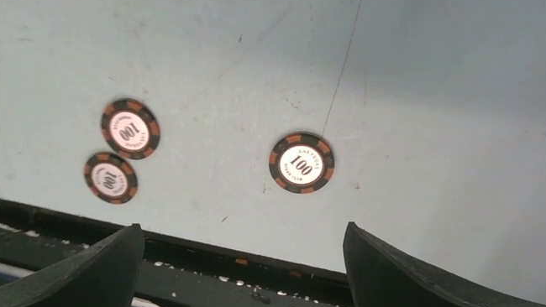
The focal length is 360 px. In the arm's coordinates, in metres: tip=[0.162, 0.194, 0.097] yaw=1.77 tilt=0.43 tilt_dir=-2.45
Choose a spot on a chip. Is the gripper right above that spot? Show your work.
Chip: at (301, 155)
Going straight down, the gripper lands at: (272, 155)
Offset right in the picture ≈ 0.017 m
Offset up in the picture ≈ 0.001 m
Picture right, in the arm's axes = (cos(yaw), sin(yaw)) = (cos(1.77), sin(1.77)) = (-0.198, 0.980)
Picture up, in the arm's axes = (-sin(yaw), cos(yaw)) = (-0.980, -0.198)
Move = offset right × picture right + offset up × picture up = 0.017 × (-0.198, 0.980) + 0.001 × (-0.980, -0.198) = (-0.004, 0.016) m
Goal = tip + move = (0.162, 0.194) + (-0.004, 0.016) = (0.158, 0.210) m
Length of the move = √((-0.004)² + 0.016²) = 0.016 m
Lined up (within 0.02 m)? 0.016 < 0.02, so yes
